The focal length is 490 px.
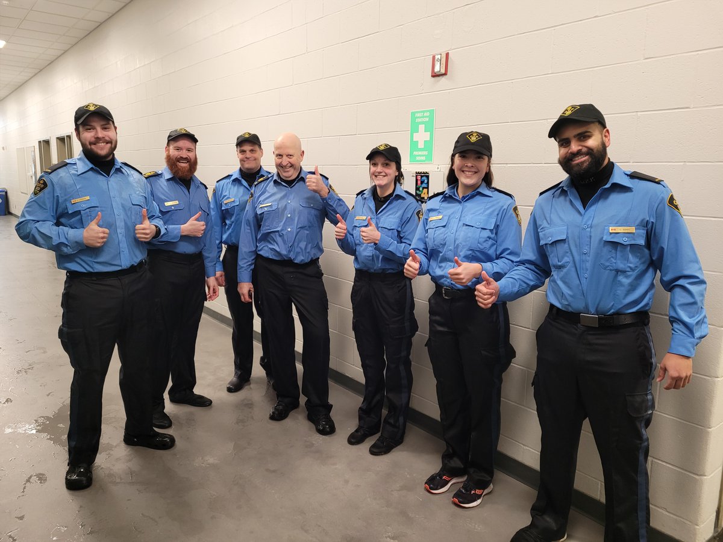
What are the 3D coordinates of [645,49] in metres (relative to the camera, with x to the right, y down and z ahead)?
(1.11, -0.87, 1.90)

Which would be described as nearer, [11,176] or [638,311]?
[638,311]

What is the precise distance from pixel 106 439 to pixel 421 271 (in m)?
2.11

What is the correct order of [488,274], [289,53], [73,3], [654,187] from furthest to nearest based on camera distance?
[73,3]
[289,53]
[488,274]
[654,187]

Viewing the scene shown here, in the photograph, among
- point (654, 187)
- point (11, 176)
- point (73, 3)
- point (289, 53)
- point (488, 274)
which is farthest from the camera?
point (11, 176)

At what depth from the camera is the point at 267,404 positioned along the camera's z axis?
11.1 ft

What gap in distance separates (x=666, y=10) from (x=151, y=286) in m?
2.64

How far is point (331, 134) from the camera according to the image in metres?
3.51

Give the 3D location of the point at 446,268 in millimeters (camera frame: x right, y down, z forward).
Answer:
(399, -13, 2293)

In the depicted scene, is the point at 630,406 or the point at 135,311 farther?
the point at 135,311

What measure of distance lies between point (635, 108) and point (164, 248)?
2.63 m

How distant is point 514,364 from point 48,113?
38.1ft

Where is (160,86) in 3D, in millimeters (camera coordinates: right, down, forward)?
(-2354, -2163, 5691)

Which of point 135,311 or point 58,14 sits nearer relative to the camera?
point 135,311

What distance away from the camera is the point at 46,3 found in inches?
251

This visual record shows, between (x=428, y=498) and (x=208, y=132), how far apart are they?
4021 millimetres

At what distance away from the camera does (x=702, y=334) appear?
1.64 m

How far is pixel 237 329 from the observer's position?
3697 millimetres

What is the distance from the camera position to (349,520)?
220cm

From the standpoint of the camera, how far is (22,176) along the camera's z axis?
12.8 meters

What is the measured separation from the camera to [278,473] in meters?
2.55

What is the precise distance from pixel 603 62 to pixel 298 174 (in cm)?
177

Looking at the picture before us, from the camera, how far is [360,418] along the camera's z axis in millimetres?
2963
